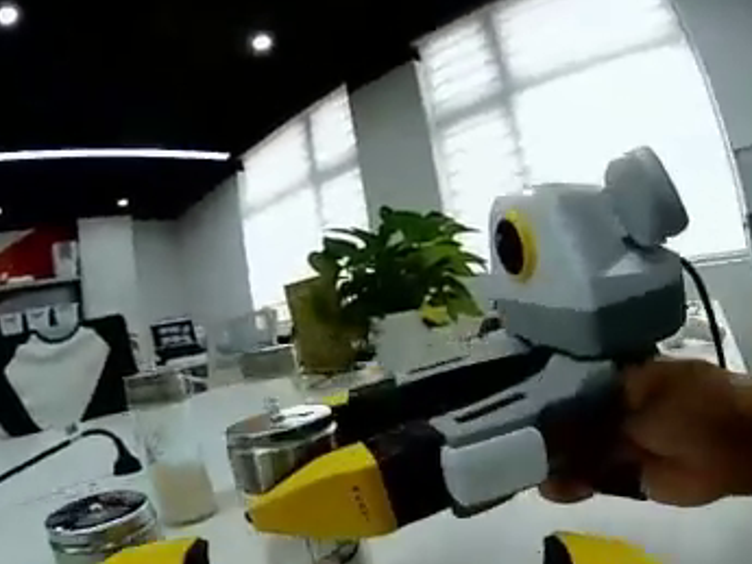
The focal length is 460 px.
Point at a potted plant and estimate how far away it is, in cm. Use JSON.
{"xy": [397, 277], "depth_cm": 96.1}
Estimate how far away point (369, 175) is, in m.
3.089
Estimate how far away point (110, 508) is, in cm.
13.3
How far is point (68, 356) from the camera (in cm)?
100.7
